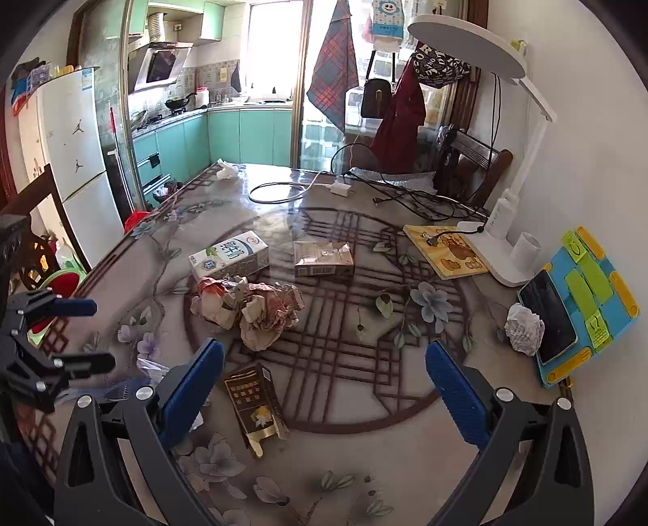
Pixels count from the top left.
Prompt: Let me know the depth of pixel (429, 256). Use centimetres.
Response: About 42.3 cm.

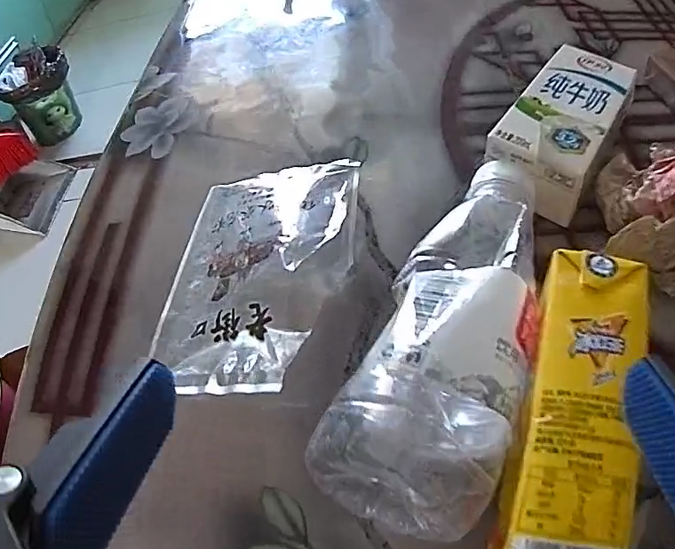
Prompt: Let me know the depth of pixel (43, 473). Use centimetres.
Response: About 7.8 cm.

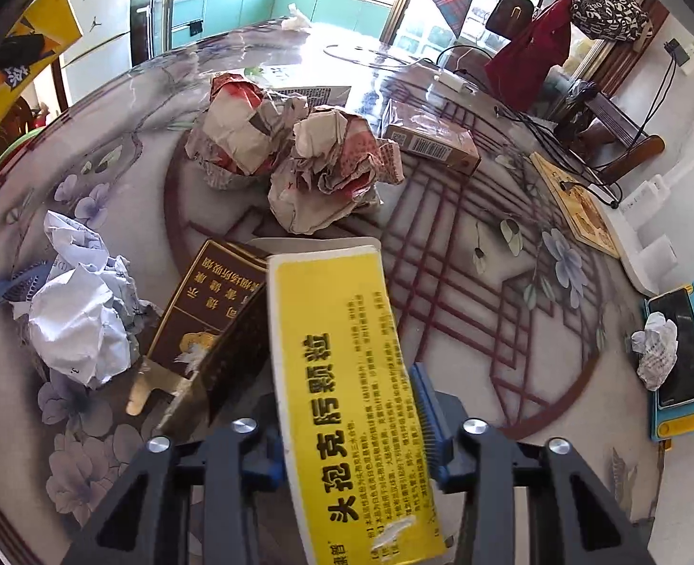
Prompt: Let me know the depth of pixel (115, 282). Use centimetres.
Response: About 8.8 cm.

